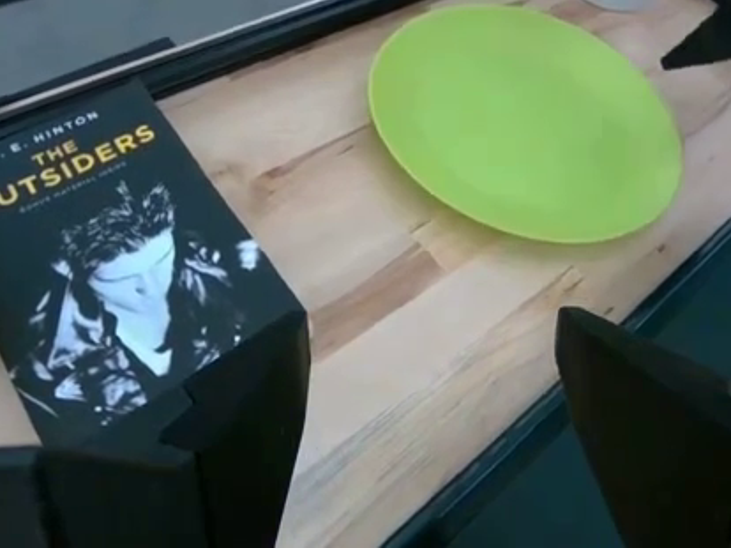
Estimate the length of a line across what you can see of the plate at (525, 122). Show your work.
Physical size ≈ 25.6 cm
Edges: (378, 49), (675, 197)
Apparent size = √((675 - 378)² + (197 - 49)²) = 332 px
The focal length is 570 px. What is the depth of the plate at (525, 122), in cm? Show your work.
Distance from the camera = focal length × physical size / apparent size = 570 × 25.6 / 332 = 44.0 cm
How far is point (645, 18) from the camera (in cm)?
59.2
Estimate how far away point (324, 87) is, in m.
0.46
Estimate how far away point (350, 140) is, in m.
0.43
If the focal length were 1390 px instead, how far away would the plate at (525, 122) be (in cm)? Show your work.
Distance from the camera = focal length × physical size / apparent size = 1390 × 25.6 / 332 = 107.2 cm
